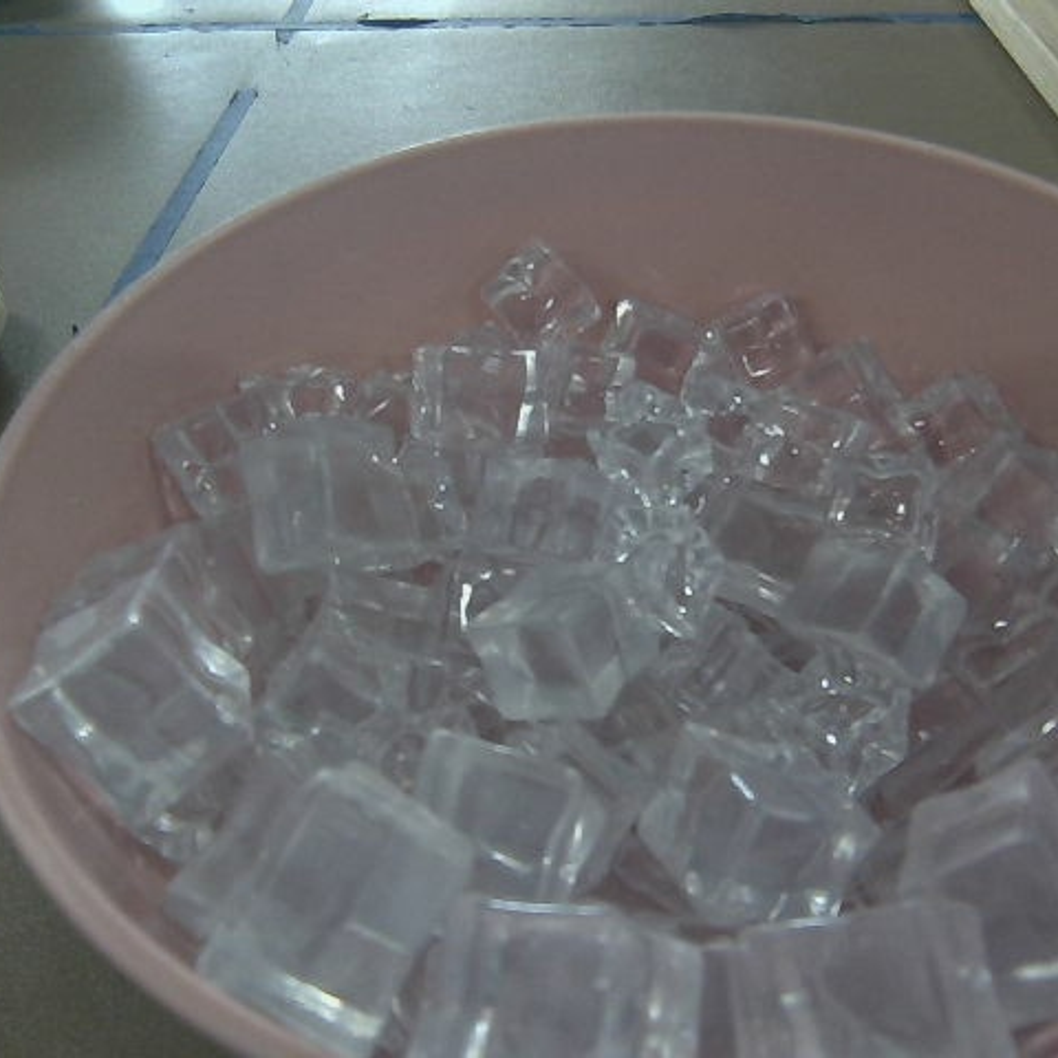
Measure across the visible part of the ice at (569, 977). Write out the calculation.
True size ≈ 3.4 cm
Edge pixels: (426, 977), (699, 977)
Size in pixels = 699 - 426 = 273 px
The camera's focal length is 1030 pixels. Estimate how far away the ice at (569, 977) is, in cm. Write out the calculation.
Distance from the camera = focal length × true size / size in pixels = 1030 × 3.4 / 273 = 12.8 cm
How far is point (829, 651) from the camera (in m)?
0.180
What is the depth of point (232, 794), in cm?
15.1
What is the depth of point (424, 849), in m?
0.135
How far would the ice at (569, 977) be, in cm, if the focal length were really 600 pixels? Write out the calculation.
Distance from the camera = focal length × true size / size in pixels = 600 × 3.4 / 273 = 7.5 cm
